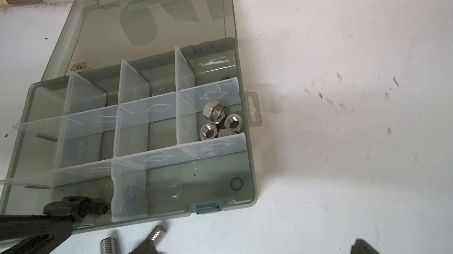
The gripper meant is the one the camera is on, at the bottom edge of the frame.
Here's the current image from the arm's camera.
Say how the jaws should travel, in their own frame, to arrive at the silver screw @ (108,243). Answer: Left 6.8 inches, down 4.7 inches and forward 3.7 inches
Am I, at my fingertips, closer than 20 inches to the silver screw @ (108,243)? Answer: Yes
